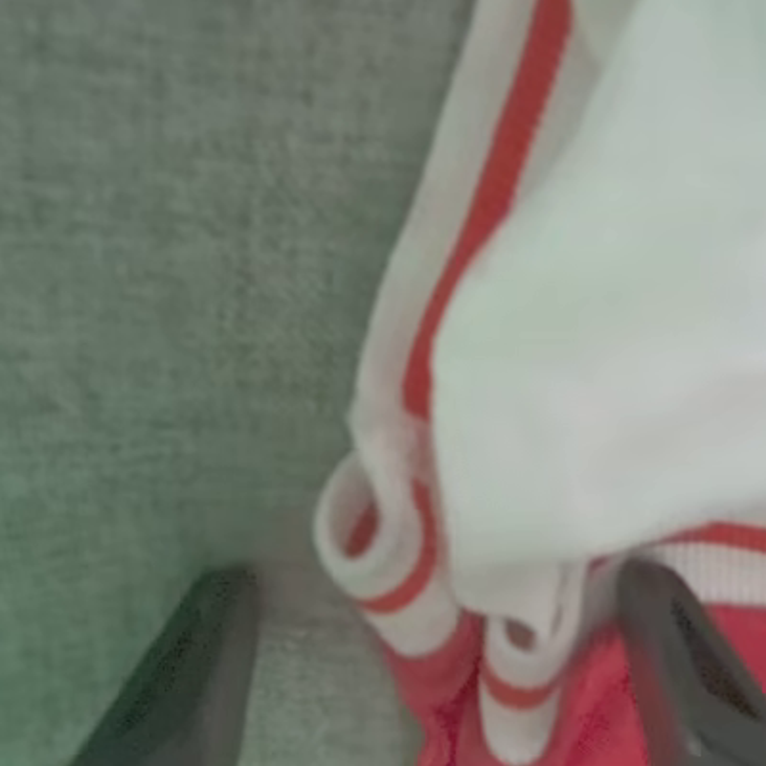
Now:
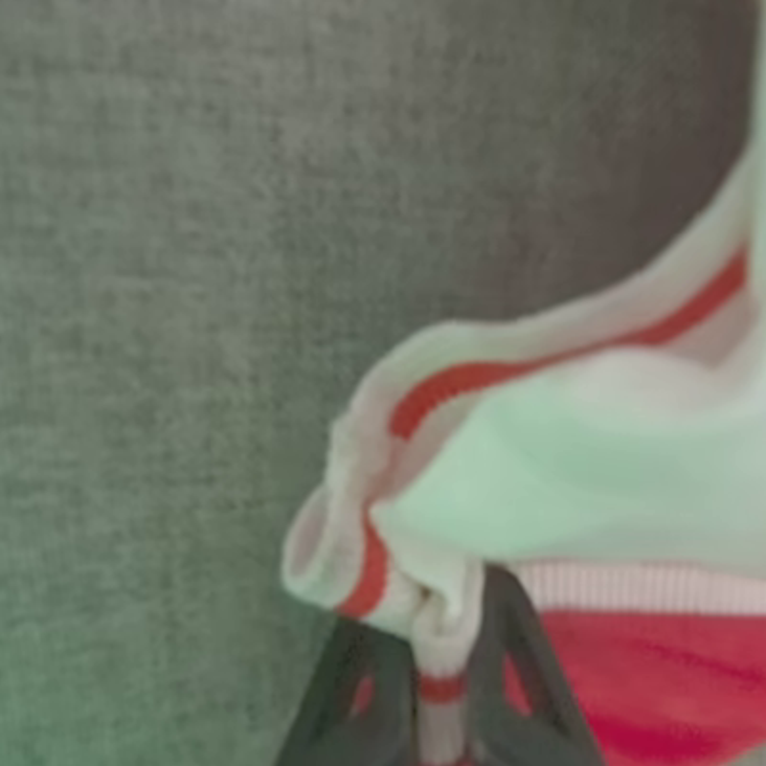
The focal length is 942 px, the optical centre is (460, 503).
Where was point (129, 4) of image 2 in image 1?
out of view
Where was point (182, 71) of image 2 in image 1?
out of view
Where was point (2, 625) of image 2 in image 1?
[62, 222]
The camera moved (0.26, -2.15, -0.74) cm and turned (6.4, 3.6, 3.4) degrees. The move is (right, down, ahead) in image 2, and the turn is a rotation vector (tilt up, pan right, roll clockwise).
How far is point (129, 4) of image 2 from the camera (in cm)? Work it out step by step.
In image 1: out of view, so can't triangulate
Depth ≈ 7.0 cm
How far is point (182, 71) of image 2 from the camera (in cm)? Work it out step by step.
In image 1: out of view, so can't triangulate
Depth ≈ 7.2 cm
